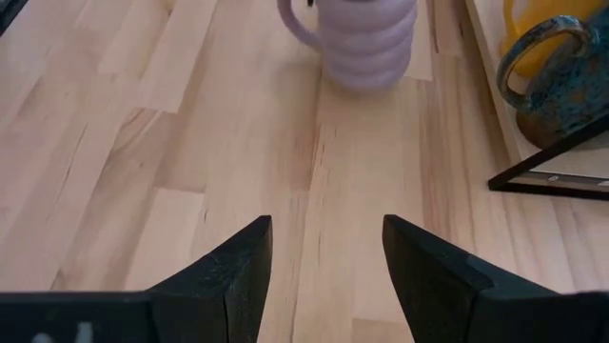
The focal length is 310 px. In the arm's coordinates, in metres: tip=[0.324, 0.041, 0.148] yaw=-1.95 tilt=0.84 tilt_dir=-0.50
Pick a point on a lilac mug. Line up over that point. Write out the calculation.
Lilac mug: pixel (363, 37)
Going straight down, the gripper lands at: (290, 286)
Offset right in the image ≈ 0.047 m
Offset up in the image ≈ 0.182 m
Image right, in the arm's axes = (cos(yaw), sin(yaw)) = (cos(-1.95), sin(-1.95)) = (-0.370, -0.929)
Image up, in the arm's axes = (-sin(yaw), cos(yaw)) = (0.929, -0.370)
Move = offset right × image right + offset up × image up = 0.047 × (-0.370, -0.929) + 0.182 × (0.929, -0.370) = (0.152, -0.111) m
Target = tip + move = (0.324, 0.041) + (0.152, -0.111) = (0.476, -0.070) m
Distance to move = √(0.152² + (-0.111)²) = 0.188 m
Lined up to begin with (within 0.02 m)? 0.188 ≥ 0.02, so no
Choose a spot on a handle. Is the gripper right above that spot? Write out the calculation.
Handle: pixel (563, 24)
Going straight down, the gripper lands at: (290, 286)
Offset right in the image ≈ 0.168 m
Offset up in the image ≈ 0.152 m
Image right, in the arm's axes = (cos(yaw), sin(yaw)) = (cos(-1.95), sin(-1.95)) = (-0.370, -0.929)
Image up, in the arm's axes = (-sin(yaw), cos(yaw)) = (0.929, -0.370)
Move = offset right × image right + offset up × image up = 0.168 × (-0.370, -0.929) + 0.152 × (0.929, -0.370) = (0.079, -0.212) m
Target = tip + move = (0.324, 0.041) + (0.079, -0.212) = (0.403, -0.171) m
Distance to move = √(0.079² + (-0.212)²) = 0.226 m
Lined up (within 0.02 m)? 0.226 ≥ 0.02, so no
